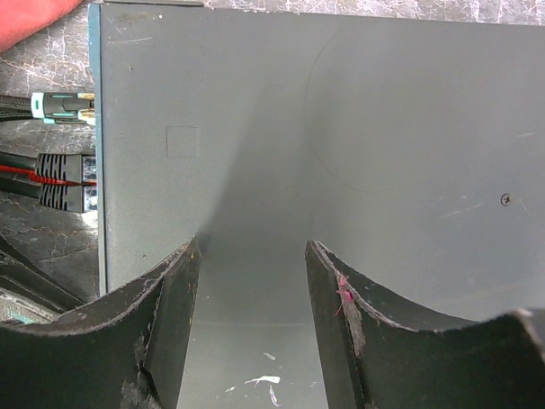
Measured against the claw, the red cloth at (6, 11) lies left.
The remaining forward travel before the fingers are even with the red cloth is 10 cm.
